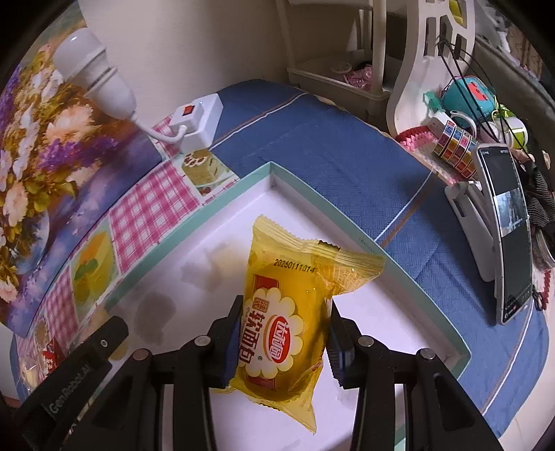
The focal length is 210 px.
**point (300,400) vs point (236,223), which is further away
Use a full sentence.**
Looking at point (300,400) and point (236,223), the one further back is point (236,223).

**point (361,369) vs point (266,294), which is further away
Use a full sentence.**
Looking at point (361,369) and point (266,294), the one further back is point (266,294).

**point (358,187) vs point (264,149), which is further away
Use a full sentence.**
Looking at point (358,187) and point (264,149), the one further back is point (264,149).

**What depth does the camera see point (219,258) at? Use a full sentence.**
Seen from the camera, point (219,258) lies at a depth of 18.0 cm.

**Find the distance between point (236,223) and point (300,400). Use a full sentence.**
The Euclidean distance from point (236,223) to point (300,400) measures 15.3 cm.

**I'm wondering how far point (361,369) is from point (264,149). Use a full sentence.**
The estimated distance from point (361,369) to point (264,149) is 23.6 cm.

